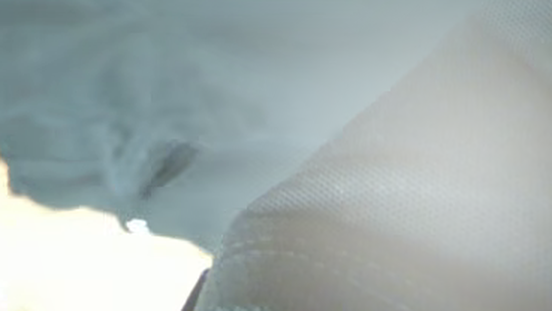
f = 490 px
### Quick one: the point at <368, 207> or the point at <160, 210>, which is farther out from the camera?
The point at <160, 210>.

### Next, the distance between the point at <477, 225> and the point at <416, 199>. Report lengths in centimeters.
Roughly 1 centimetre.

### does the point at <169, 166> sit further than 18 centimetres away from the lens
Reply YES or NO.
YES.

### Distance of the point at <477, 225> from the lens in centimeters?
Roughly 8 centimetres.

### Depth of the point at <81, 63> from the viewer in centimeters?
Roughly 23 centimetres.

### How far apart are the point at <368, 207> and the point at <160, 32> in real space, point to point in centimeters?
Roughly 17 centimetres.

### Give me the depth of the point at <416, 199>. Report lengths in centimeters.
Roughly 8 centimetres.

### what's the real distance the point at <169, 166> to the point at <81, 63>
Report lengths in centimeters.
Roughly 7 centimetres.

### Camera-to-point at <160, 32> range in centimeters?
Roughly 23 centimetres.

